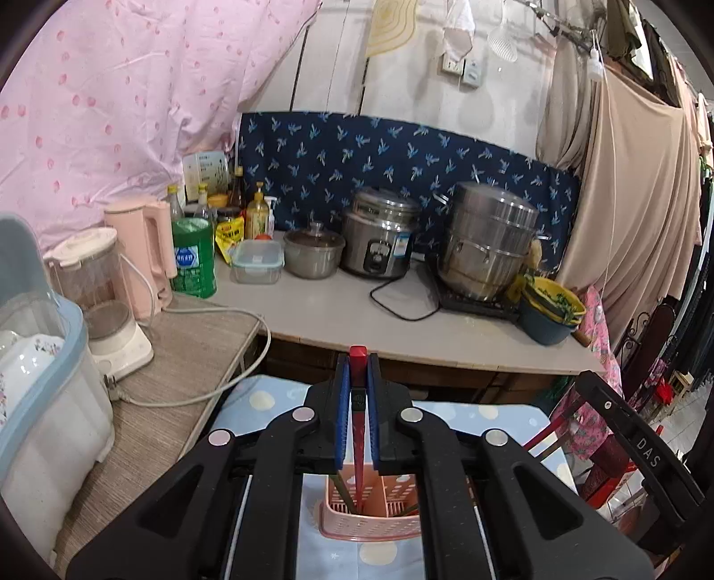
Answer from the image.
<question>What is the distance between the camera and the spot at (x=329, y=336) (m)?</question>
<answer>0.597 metres</answer>
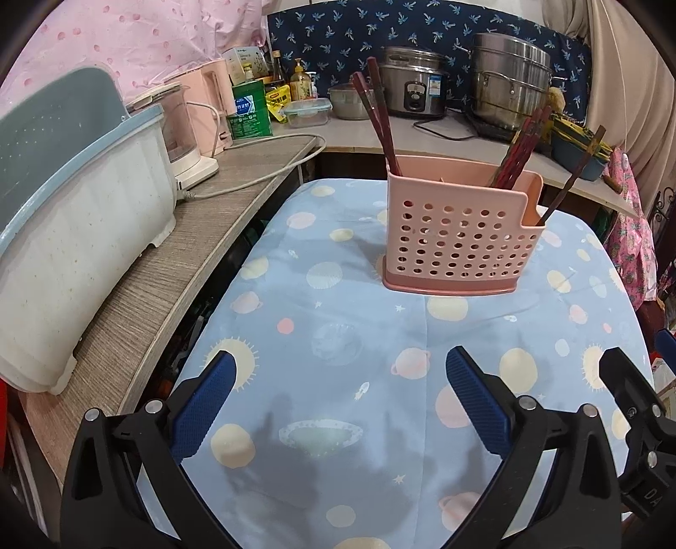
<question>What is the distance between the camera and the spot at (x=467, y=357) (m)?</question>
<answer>0.096 metres</answer>
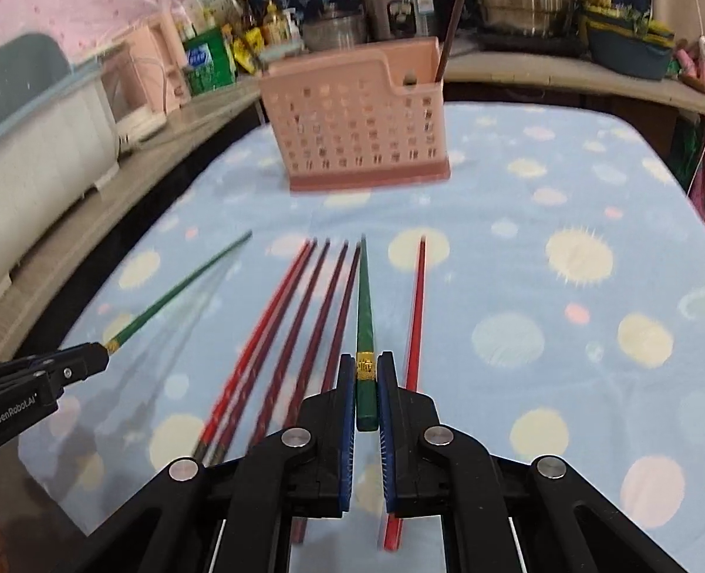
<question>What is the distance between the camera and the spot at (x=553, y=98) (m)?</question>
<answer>0.623 metres</answer>
